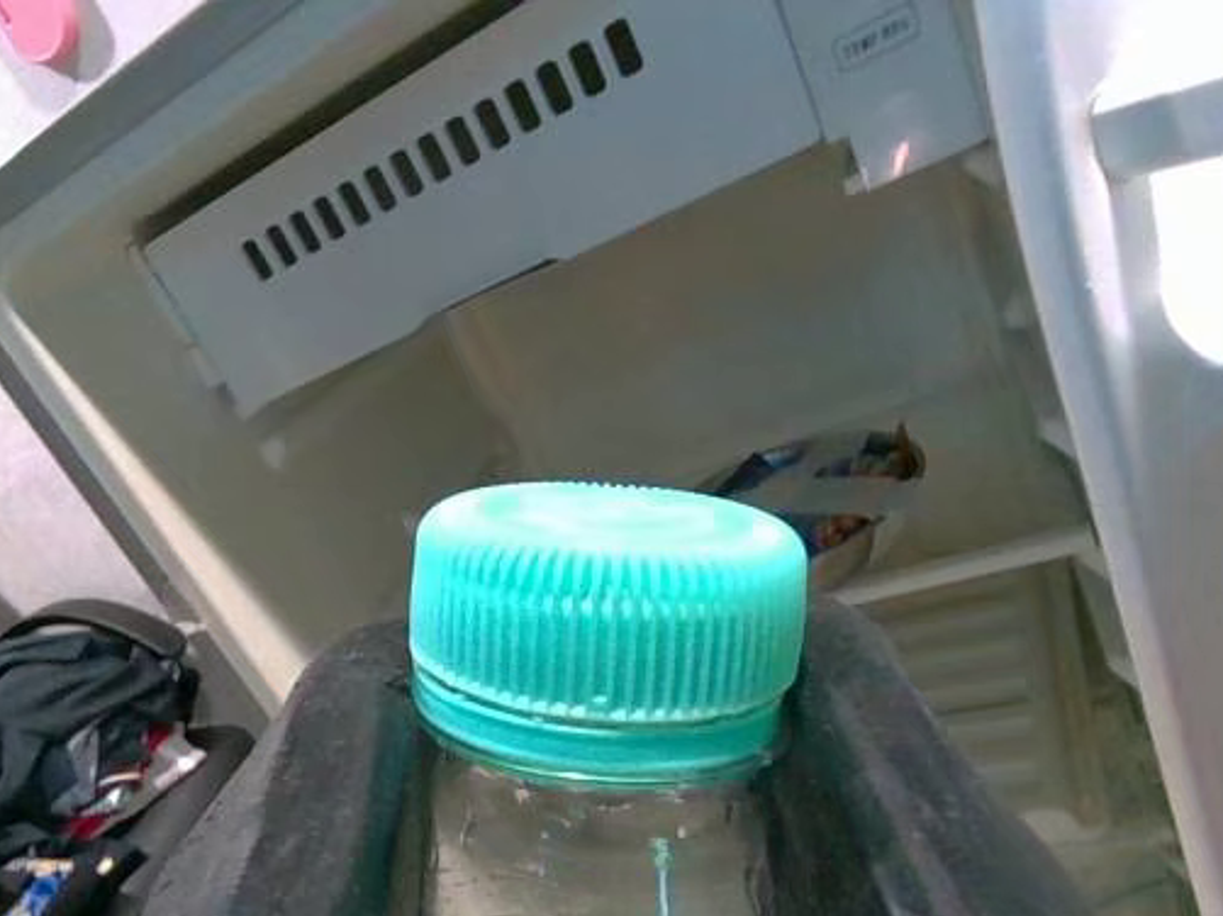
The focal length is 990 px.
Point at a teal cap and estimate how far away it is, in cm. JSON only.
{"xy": [610, 598], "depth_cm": 6.7}
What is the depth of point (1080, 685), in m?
0.565
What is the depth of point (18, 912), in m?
0.929
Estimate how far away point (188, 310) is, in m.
0.516
